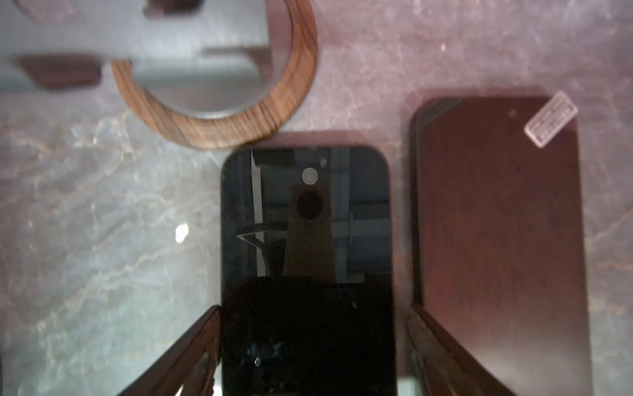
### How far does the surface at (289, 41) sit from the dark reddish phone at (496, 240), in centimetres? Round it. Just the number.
12

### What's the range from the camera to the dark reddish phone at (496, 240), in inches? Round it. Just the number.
4

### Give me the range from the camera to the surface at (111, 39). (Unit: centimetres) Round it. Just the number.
5

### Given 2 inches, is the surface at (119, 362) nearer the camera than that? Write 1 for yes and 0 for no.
0

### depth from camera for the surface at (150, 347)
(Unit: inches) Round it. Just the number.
4

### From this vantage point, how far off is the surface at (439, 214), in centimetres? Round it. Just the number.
10

